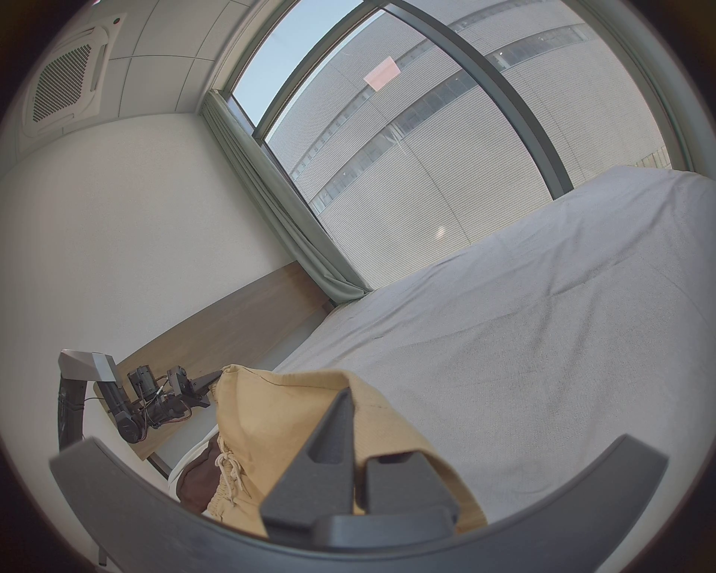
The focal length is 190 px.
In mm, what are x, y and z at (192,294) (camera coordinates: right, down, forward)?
(-886, 42, 844)

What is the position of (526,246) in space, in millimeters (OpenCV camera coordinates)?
(525, -127, 471)

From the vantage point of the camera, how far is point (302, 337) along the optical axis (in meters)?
1.17

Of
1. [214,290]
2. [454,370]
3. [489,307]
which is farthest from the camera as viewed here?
[214,290]

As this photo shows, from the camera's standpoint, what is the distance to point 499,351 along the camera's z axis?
260mm

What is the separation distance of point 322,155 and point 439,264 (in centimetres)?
103.4

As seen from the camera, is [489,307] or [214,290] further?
[214,290]

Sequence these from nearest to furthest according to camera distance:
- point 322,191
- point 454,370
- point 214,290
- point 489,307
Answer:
point 454,370
point 489,307
point 214,290
point 322,191

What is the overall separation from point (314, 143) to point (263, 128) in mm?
532

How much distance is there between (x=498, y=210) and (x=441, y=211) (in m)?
0.31

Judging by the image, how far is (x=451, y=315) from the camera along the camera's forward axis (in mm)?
451

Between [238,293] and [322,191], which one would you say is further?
[322,191]

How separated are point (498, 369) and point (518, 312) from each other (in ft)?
0.45

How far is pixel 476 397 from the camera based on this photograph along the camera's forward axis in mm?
218

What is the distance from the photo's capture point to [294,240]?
49.88 inches

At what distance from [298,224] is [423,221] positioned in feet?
2.58

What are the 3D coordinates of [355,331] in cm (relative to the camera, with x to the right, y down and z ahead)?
(-0.8, 17.5, 75.8)

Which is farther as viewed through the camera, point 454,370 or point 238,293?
point 238,293

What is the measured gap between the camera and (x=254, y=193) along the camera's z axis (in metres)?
1.23

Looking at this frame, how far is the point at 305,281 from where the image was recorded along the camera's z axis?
53.45 inches

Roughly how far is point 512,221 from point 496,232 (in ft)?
0.63

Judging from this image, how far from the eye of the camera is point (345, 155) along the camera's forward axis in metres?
1.08

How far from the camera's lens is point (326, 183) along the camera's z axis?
1211mm
